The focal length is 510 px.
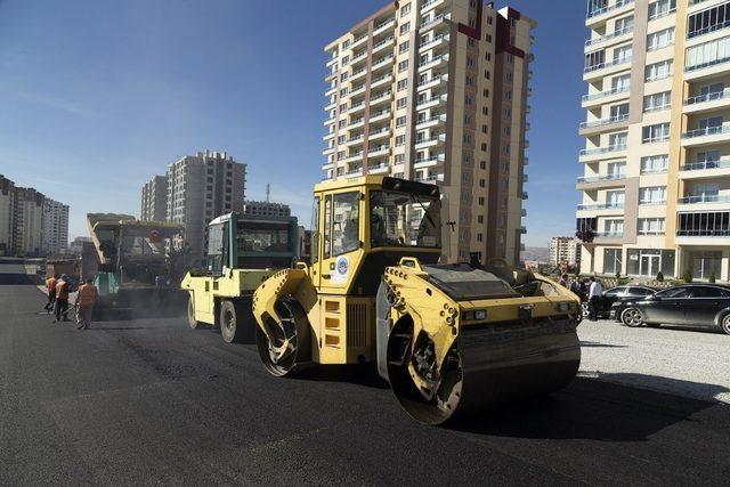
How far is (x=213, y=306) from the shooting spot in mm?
11508

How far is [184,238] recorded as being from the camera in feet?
61.1

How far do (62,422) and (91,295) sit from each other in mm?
8520

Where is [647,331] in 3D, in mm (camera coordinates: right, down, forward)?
(7909, 2461, 14211)

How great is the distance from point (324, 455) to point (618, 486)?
2463mm

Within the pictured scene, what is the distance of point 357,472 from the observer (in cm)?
428

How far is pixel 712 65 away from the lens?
129 feet

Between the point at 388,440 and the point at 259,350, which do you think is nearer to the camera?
the point at 388,440

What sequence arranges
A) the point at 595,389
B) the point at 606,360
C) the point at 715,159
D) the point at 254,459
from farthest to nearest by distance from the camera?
the point at 715,159, the point at 606,360, the point at 595,389, the point at 254,459

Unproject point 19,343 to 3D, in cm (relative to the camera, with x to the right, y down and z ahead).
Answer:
(-713, 207, 1048)

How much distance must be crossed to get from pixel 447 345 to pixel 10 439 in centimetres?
433

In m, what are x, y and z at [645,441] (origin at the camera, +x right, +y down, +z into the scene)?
(2.75, 1.95, 4.98)

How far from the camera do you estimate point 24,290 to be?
29.7m

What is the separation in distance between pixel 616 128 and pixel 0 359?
160 feet

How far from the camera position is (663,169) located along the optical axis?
4262 centimetres

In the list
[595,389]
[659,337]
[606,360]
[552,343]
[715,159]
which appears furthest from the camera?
[715,159]

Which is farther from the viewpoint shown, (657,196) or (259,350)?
(657,196)

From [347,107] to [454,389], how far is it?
72.4 m

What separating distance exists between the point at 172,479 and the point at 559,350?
4.14m

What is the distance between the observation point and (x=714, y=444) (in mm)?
4941

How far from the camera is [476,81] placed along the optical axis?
210 feet

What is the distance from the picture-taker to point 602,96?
47.3m

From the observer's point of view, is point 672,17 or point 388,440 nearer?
point 388,440
